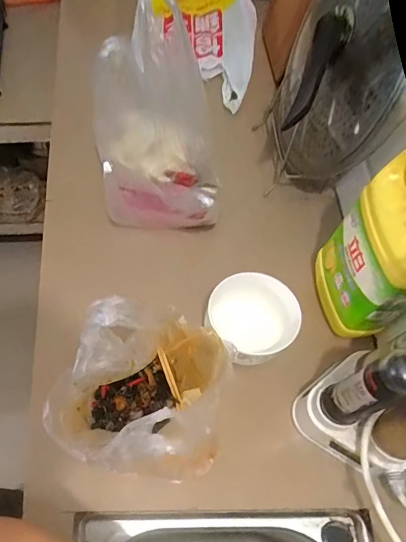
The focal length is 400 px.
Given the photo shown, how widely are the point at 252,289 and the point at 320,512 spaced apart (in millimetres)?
307

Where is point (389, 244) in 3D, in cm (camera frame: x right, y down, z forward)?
(19.7, -1.6, 51.1)

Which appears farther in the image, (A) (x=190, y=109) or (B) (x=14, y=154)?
(B) (x=14, y=154)

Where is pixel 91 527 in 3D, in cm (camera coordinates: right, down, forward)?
(-14.0, 32.9, 44.1)

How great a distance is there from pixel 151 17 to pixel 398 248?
1.293ft

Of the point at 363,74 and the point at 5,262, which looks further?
the point at 5,262

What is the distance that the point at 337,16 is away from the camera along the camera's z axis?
64.5 cm

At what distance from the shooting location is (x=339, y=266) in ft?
1.968

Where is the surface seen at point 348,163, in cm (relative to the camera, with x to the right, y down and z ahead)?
(18.9, -13.1, 65.6)

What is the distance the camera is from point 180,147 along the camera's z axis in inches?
28.22

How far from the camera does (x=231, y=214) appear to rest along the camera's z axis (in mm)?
727

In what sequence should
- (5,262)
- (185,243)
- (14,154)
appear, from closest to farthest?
(185,243) → (14,154) → (5,262)

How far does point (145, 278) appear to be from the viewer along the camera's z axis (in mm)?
740

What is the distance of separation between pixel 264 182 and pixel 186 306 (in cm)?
24.9

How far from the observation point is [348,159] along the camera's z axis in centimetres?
65.3

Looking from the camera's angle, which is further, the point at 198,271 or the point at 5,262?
the point at 5,262

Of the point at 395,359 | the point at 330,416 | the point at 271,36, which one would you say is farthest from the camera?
the point at 271,36

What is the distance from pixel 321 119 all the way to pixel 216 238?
222 mm

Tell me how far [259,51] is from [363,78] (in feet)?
0.926

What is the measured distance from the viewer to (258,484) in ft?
2.023

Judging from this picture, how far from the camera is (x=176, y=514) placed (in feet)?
1.548

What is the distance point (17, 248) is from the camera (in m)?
1.695

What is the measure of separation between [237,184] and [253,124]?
135 mm
